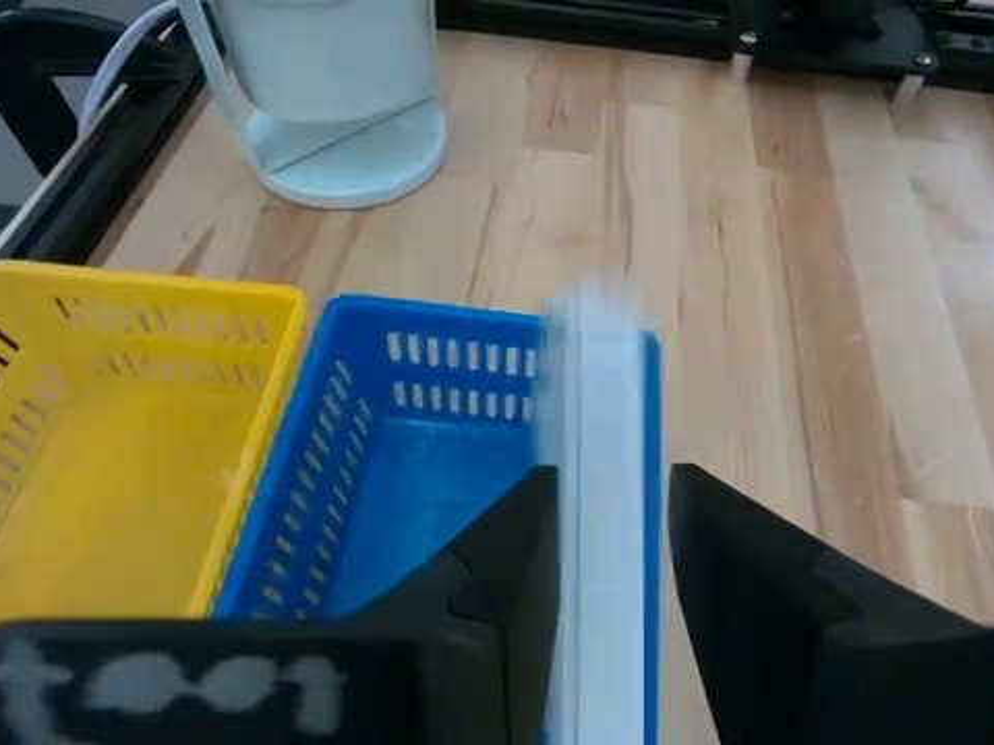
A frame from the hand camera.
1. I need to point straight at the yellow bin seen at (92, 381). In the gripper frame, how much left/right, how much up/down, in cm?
20.1 centimetres left / 3.8 centimetres down
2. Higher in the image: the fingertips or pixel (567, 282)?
pixel (567, 282)
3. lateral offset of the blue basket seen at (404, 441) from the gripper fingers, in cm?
7.3 centimetres left
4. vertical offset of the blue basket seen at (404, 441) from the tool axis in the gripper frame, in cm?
6.0 centimetres down
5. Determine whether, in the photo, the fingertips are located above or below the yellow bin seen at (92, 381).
below
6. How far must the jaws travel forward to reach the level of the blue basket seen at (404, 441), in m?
about 0.148 metres
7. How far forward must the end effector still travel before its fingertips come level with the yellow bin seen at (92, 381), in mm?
about 156 millimetres
